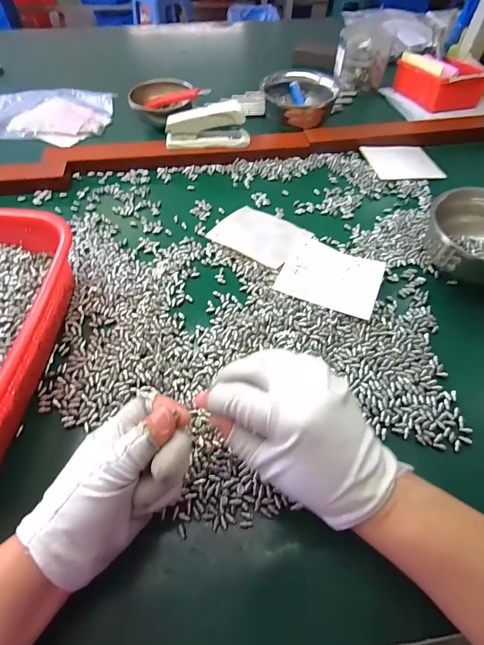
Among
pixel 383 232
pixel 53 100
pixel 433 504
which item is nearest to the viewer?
pixel 433 504

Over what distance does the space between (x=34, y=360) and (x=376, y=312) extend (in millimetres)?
346

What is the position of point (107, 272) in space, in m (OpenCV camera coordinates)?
(-0.161, -0.059, 0.419)

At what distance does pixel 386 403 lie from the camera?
12.80 inches

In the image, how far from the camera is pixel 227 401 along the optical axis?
225mm

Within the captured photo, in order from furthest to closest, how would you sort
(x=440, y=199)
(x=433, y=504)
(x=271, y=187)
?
(x=271, y=187), (x=440, y=199), (x=433, y=504)

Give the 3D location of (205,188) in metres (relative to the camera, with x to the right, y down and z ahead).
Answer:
(-0.054, -0.199, 0.519)

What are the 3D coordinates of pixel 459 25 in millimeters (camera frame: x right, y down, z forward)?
(393, -537, 633)

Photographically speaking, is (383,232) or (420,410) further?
(383,232)

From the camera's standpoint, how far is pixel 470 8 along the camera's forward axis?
0.608 meters

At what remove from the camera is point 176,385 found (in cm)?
33.2

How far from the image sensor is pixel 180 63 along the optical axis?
1727 mm

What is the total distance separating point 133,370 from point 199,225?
22.4 cm

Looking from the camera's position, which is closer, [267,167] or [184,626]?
[184,626]

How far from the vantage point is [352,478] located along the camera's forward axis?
21.2 cm

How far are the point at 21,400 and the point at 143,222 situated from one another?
10.69 inches

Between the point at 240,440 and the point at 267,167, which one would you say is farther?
the point at 267,167

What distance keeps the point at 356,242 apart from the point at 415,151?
0.248 meters

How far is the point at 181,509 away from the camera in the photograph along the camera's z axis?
274mm

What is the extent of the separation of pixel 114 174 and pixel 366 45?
51.5cm

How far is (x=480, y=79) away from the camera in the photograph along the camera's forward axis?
1.881 ft

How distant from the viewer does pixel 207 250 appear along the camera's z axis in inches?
17.39

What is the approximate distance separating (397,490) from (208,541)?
0.473 ft
